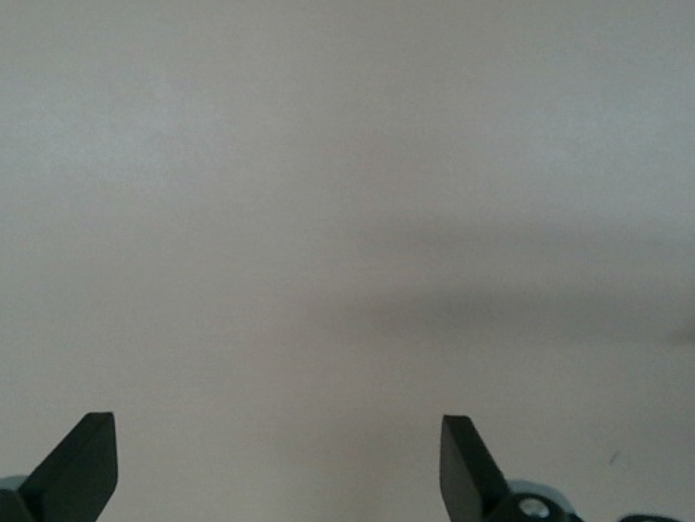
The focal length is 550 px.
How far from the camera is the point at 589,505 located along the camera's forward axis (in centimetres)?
70.4

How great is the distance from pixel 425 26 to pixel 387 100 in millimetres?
90

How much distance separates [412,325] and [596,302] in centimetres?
21.8

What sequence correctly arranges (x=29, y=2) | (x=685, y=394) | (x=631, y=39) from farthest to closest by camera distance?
(x=685, y=394), (x=631, y=39), (x=29, y=2)

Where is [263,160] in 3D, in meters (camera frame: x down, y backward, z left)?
(-0.113, -0.606, 0.094)

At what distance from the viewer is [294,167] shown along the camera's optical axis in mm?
610

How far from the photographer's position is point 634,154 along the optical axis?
64.2 centimetres

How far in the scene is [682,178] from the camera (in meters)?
0.651

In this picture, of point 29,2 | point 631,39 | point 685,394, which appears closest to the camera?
point 29,2

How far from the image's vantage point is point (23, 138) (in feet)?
1.900

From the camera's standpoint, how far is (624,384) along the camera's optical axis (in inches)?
26.93

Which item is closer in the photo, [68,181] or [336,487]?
[68,181]

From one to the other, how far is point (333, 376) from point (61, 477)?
0.544 meters

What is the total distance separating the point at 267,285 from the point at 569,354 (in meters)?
0.365

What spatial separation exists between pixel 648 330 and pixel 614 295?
6.2 centimetres

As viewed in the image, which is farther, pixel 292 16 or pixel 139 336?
pixel 139 336

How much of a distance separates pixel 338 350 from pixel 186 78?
0.351 meters

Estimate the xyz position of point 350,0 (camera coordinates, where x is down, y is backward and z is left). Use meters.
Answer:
(-0.283, -0.588, -0.003)

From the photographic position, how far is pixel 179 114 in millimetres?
590

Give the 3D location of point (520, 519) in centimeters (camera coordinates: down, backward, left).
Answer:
(4.8, -10.5, -3.2)

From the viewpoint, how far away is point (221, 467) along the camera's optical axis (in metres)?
0.657

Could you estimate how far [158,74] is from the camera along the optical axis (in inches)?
22.91

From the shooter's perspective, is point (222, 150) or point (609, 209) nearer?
point (222, 150)
